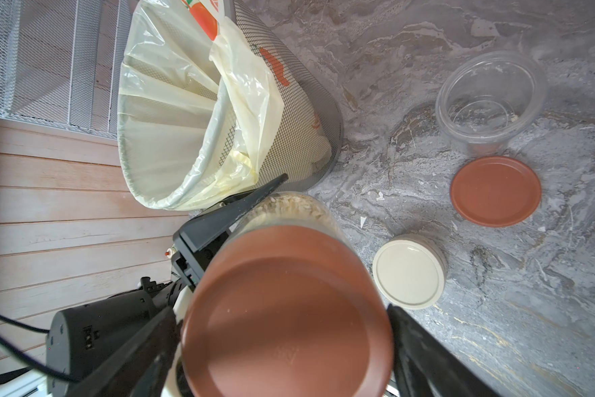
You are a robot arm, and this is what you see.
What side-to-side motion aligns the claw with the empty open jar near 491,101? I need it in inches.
right: 10.6 inches
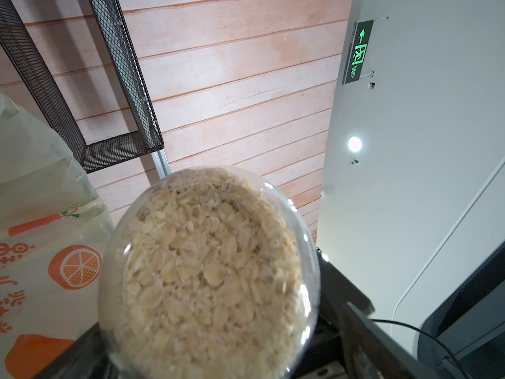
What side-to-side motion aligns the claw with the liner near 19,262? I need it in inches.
left: 9.0 inches
